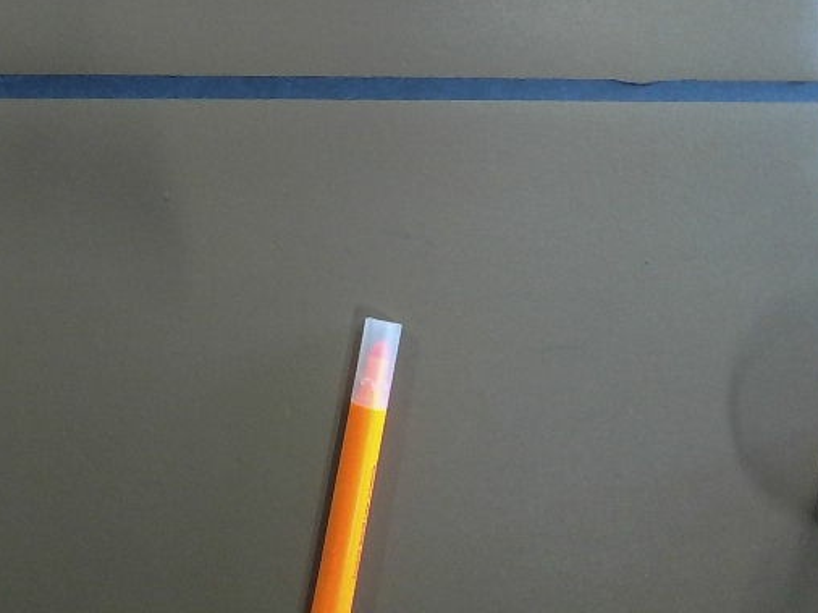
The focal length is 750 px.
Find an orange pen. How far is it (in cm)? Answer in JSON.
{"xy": [367, 411], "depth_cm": 31.4}
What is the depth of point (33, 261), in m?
0.304
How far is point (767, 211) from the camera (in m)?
0.344
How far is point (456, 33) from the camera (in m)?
0.331
